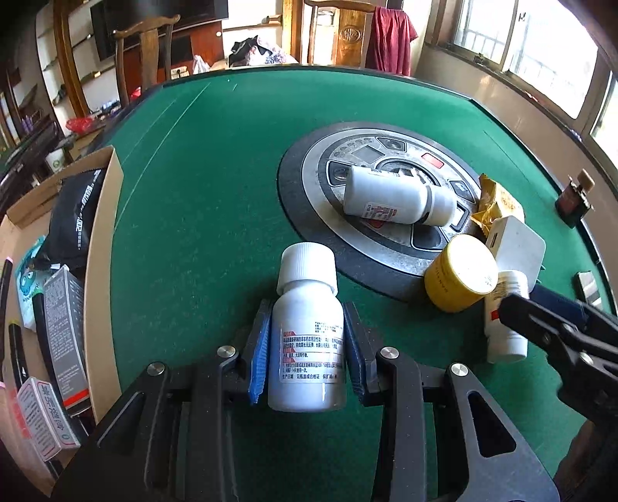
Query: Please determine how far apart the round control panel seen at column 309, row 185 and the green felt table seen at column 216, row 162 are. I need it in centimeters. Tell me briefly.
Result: Approximately 9.4 cm.
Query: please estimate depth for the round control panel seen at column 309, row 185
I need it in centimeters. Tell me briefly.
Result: About 18.5 cm.
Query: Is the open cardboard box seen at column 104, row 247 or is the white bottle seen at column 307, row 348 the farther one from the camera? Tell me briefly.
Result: The open cardboard box is more distant.
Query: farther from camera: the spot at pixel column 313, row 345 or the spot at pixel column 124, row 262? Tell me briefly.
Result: That would be the spot at pixel column 124, row 262.
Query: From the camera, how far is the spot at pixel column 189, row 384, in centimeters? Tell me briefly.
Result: Approximately 6.6 cm.
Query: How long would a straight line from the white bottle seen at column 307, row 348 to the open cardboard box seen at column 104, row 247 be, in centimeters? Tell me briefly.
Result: That's roughly 15.8 cm.
